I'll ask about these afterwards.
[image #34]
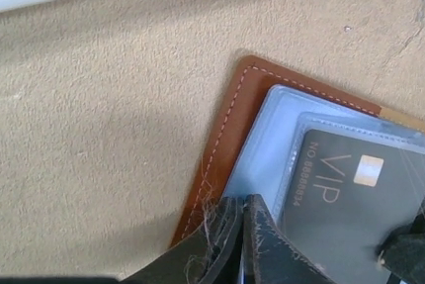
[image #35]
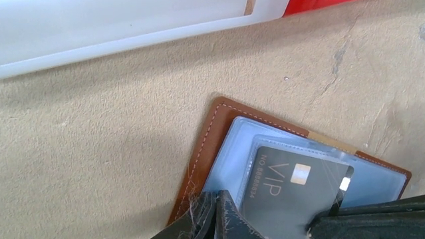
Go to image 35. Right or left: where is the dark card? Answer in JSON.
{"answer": "right"}

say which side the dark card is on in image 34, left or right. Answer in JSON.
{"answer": "right"}

